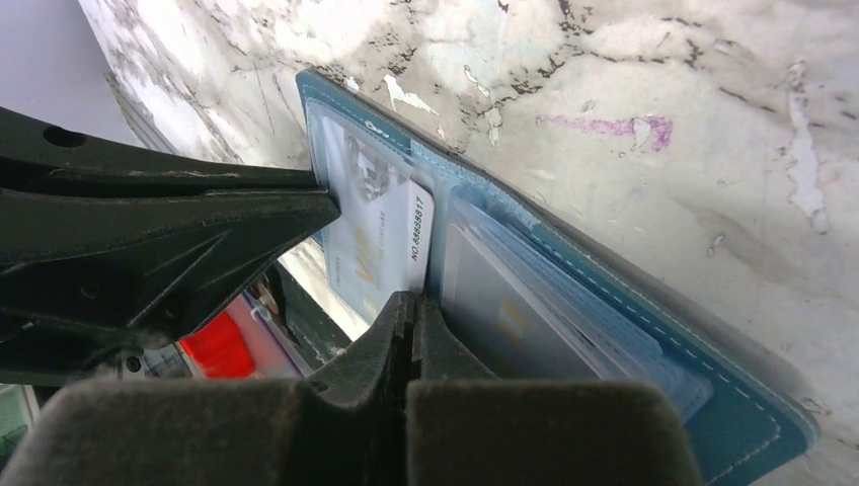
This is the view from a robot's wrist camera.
Question: Where does the grey card at 506,314 sit laterally compared with the fingertips? No need to be exact. Spell it out.
Answer: Right by twenty-five millimetres

